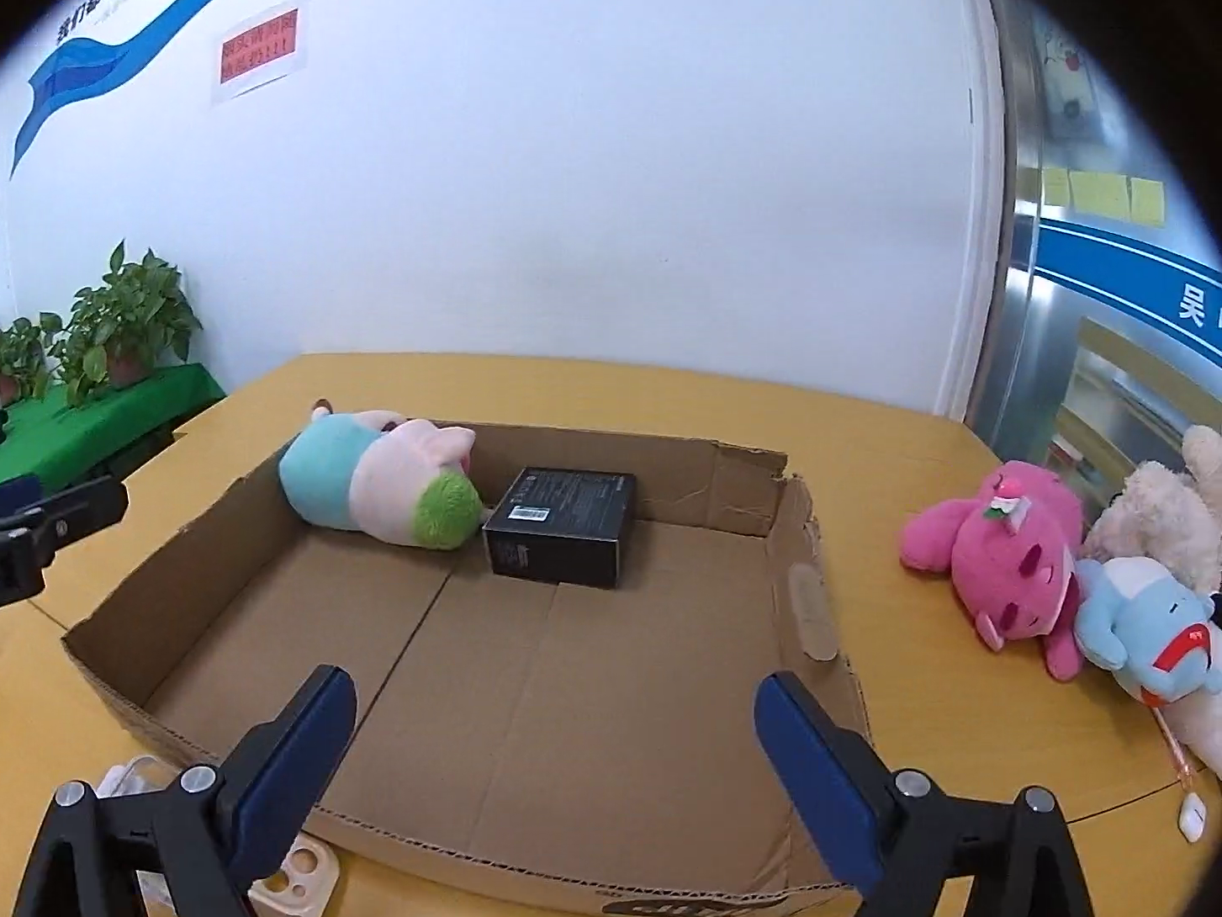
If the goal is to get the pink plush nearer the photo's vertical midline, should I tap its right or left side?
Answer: right
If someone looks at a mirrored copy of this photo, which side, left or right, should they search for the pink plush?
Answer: left
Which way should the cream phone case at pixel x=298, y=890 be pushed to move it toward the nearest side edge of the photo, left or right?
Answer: left
